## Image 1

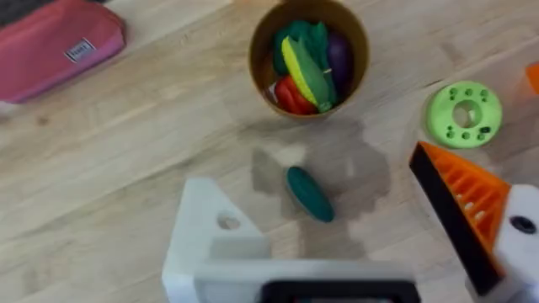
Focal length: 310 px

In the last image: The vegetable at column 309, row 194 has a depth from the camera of forty-one centimetres.
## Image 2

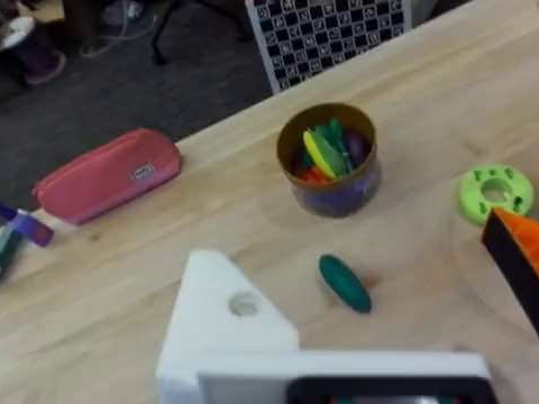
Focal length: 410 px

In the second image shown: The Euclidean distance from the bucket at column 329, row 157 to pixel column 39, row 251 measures fifty-four centimetres.
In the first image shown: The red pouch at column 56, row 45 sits forty-one centimetres from the camera.
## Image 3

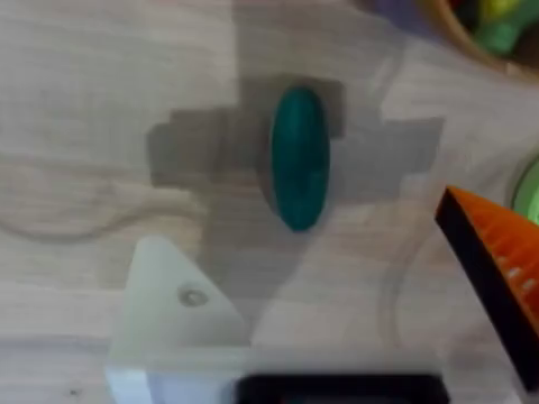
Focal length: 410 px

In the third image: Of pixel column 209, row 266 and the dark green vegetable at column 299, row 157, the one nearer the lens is the dark green vegetable at column 299, row 157.
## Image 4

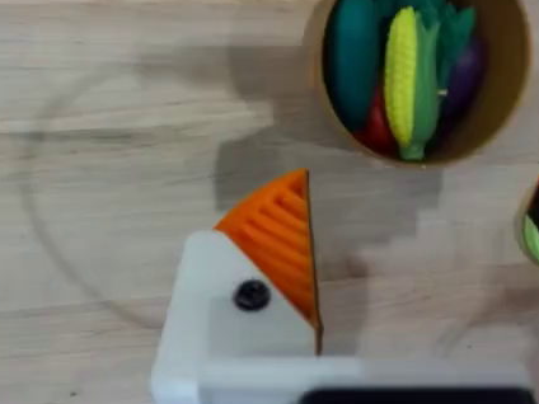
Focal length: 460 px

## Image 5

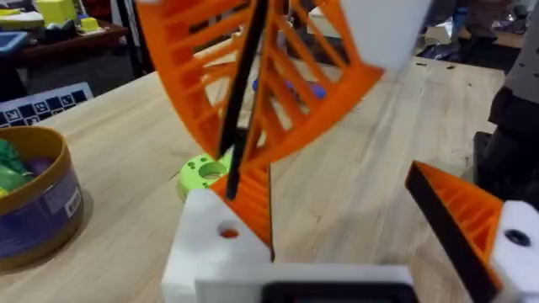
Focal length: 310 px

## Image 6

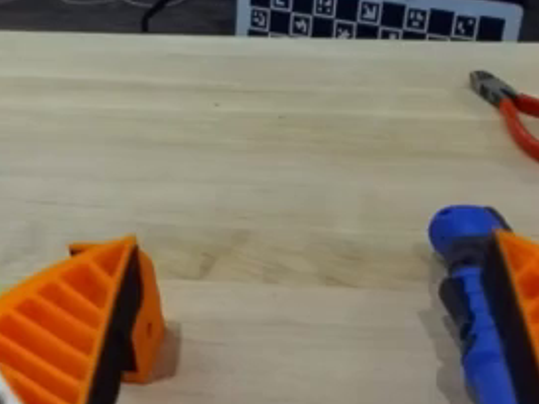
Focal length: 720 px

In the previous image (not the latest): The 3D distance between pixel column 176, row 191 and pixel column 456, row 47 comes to one hundred sixty-four centimetres.
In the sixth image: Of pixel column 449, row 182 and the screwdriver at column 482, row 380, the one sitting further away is pixel column 449, row 182.
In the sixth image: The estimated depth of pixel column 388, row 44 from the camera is sixty-four centimetres.
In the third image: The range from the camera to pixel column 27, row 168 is twenty-three centimetres.
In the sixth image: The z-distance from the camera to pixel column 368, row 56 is sixty-two centimetres.
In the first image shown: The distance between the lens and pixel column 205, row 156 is forty-six centimetres.
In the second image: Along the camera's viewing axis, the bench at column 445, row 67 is sixty-nine centimetres out.
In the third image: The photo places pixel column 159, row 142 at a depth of twenty-four centimetres.
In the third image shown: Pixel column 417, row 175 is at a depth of twenty-eight centimetres.
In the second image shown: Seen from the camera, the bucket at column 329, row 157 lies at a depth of fifty-three centimetres.
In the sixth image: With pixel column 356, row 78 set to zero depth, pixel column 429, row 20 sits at ninety-one centimetres.
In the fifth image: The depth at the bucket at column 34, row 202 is twenty-nine centimetres.
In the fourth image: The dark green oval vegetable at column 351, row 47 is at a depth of thirty centimetres.
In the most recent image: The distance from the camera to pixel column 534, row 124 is fifty-three centimetres.
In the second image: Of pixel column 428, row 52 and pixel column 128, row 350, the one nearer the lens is pixel column 128, row 350.
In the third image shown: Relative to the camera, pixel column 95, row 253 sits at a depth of twenty-six centimetres.
